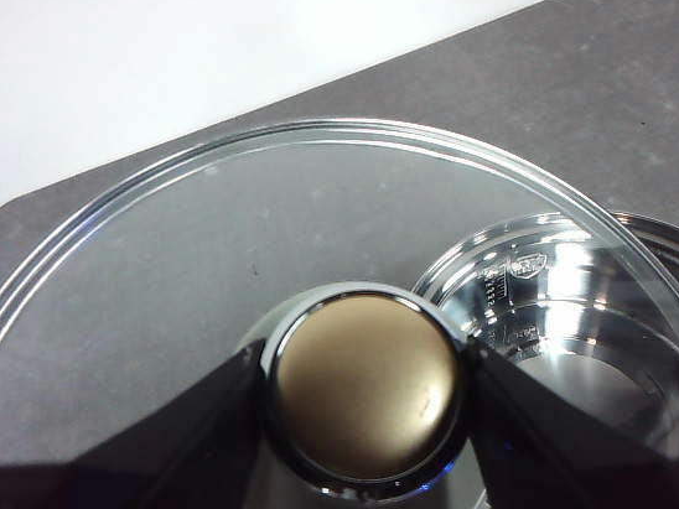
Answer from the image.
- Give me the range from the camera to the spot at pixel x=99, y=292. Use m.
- 0.658 meters.
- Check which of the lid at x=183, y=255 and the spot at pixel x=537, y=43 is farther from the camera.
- The spot at pixel x=537, y=43.
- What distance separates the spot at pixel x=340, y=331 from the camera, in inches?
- 4.4 inches.
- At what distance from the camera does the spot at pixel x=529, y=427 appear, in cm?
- 8.8 centimeters.
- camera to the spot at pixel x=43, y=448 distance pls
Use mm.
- 555 millimeters.
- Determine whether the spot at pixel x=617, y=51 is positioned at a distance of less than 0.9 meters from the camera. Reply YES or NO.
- YES.
